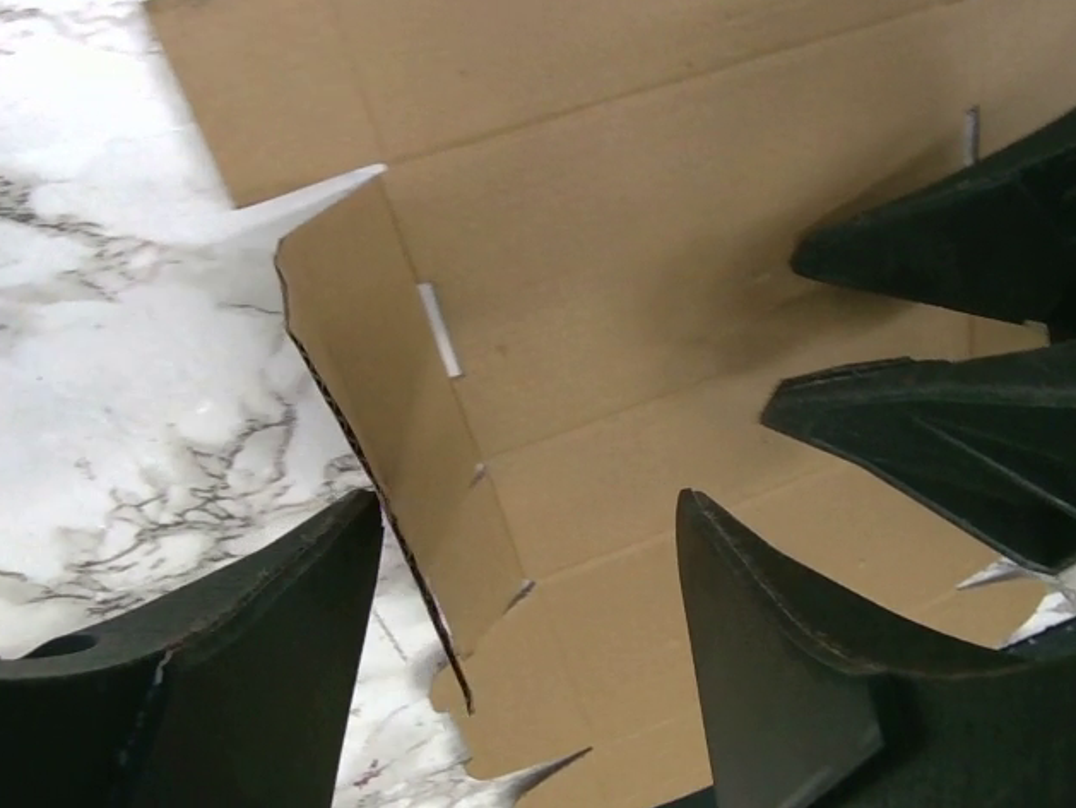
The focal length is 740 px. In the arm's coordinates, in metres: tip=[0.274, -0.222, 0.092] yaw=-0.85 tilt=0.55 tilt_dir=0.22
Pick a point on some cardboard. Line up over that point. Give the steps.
Cardboard: pixel (618, 136)
Spot straight below the gripper: (461, 376)
Gap right in the image: about 0.045 m
Gap up in the image: about 0.067 m
Image right, in the arm's axes = (cos(yaw), sin(yaw)) = (cos(-0.85), sin(-0.85)) = (0.660, -0.751)
Image up, in the arm's axes = (-sin(yaw), cos(yaw)) = (0.751, 0.660)
Move = gap right * image right + gap up * image up = 0.045 * (0.660, -0.751) + 0.067 * (0.751, 0.660) = (0.080, 0.010) m
Target = tip + move = (0.274, -0.222) + (0.080, 0.010) = (0.354, -0.212) m
Distance to move = sqrt(0.080^2 + 0.010^2) = 0.081 m
Lined up already (within 0.02 m)? 0.081 >= 0.02, so no
